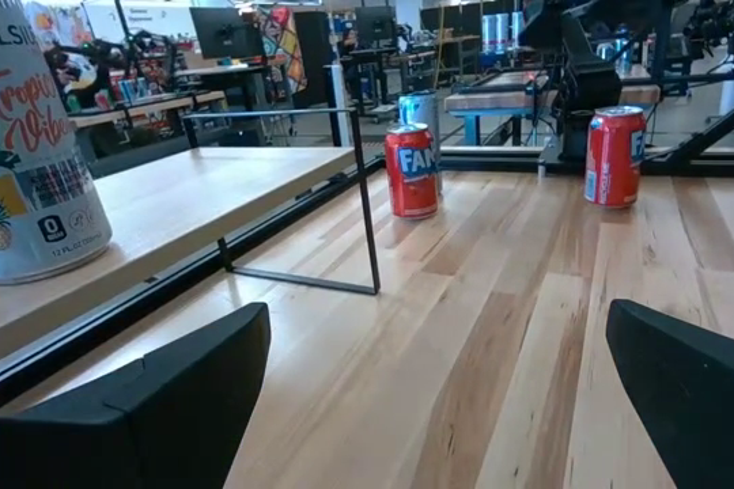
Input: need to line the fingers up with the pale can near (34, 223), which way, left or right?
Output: Left
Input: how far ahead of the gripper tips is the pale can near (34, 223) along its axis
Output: About 8.0 cm
